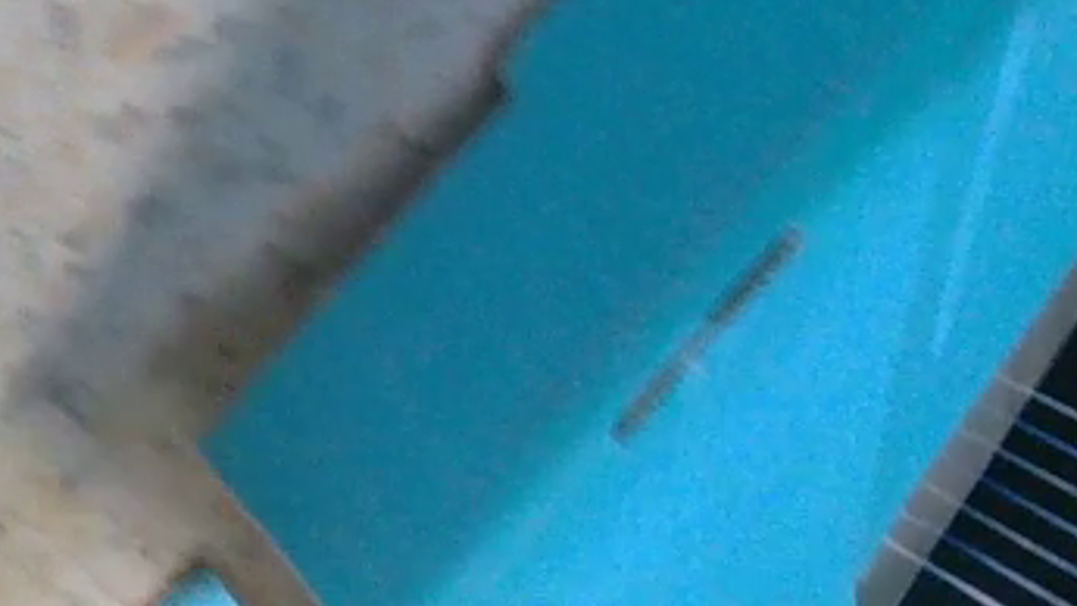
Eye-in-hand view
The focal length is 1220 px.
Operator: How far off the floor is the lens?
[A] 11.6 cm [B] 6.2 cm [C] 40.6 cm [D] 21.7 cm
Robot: B
